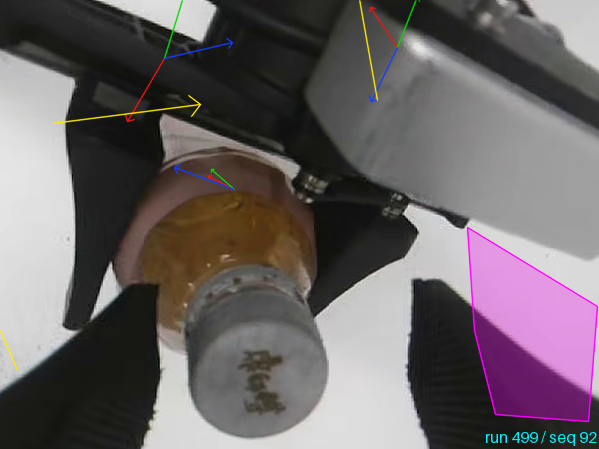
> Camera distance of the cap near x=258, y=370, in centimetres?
11.8 cm from the camera.
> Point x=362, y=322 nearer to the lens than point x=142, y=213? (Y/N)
N
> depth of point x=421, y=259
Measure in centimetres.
I'd estimate 38.5 cm.
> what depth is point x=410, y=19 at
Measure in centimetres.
7.6 cm or so.
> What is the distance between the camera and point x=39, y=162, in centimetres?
It's roughly 30.0 cm from the lens.
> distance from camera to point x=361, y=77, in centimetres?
The camera is 8.1 cm from point x=361, y=77.
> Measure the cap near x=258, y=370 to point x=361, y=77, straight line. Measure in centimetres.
Estimated: 6.5 cm.
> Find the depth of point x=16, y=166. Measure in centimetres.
It's roughly 29.7 cm from the lens.
